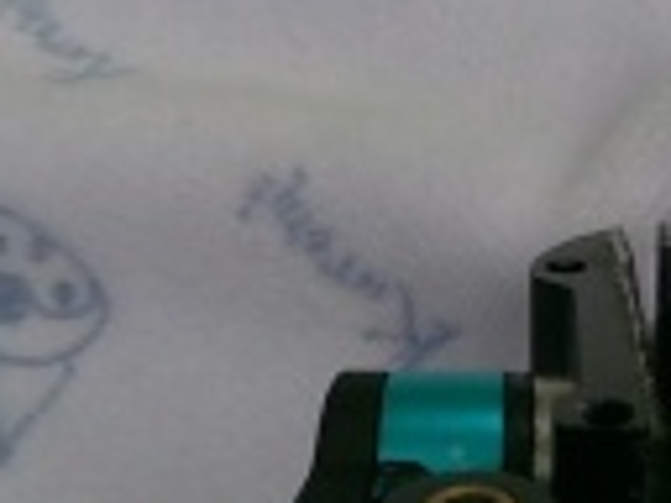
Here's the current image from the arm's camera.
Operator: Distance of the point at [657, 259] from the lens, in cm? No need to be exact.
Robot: 10
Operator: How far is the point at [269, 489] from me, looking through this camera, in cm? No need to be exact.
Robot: 10
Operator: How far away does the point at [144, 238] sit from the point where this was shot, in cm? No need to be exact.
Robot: 11
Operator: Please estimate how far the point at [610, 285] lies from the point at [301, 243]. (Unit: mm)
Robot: 31
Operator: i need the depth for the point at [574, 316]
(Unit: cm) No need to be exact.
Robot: 9
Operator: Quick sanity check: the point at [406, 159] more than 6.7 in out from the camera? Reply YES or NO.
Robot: NO.
